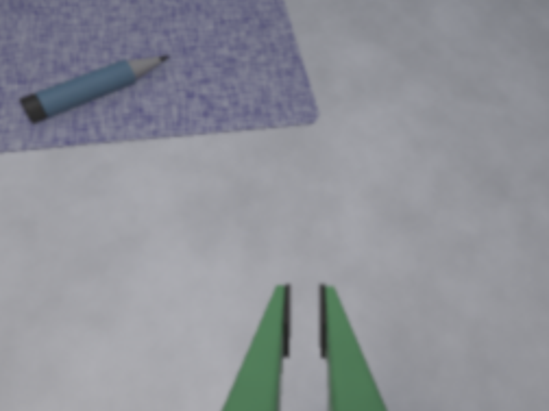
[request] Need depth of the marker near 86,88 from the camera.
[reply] About 338mm
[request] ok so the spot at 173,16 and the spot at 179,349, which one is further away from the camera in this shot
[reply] The spot at 173,16
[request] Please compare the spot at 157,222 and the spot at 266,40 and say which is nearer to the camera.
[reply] The spot at 157,222
